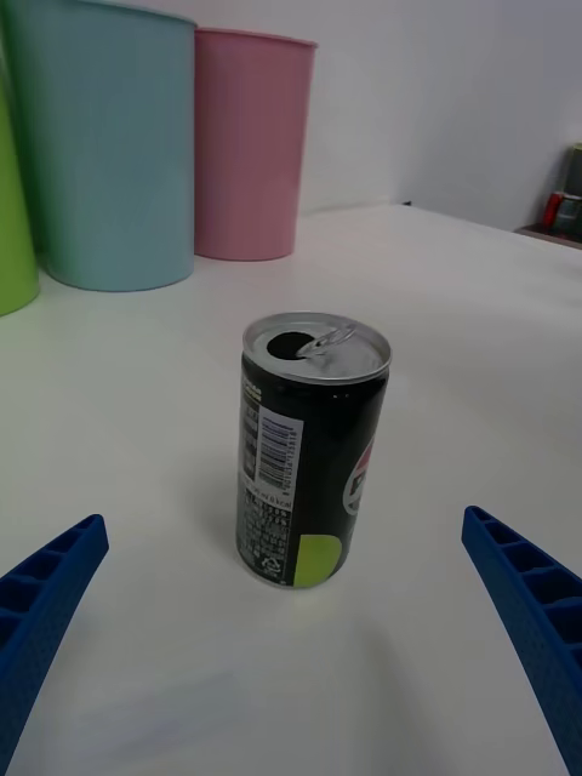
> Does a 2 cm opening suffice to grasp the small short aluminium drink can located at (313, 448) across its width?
No
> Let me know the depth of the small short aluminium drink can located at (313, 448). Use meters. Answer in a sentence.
From the viewpoint of this photo, the small short aluminium drink can located at (313, 448) is 0.159 m away.
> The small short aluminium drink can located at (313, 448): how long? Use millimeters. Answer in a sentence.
Based on the photo, the length of the small short aluminium drink can located at (313, 448) is estimated at 113 mm.
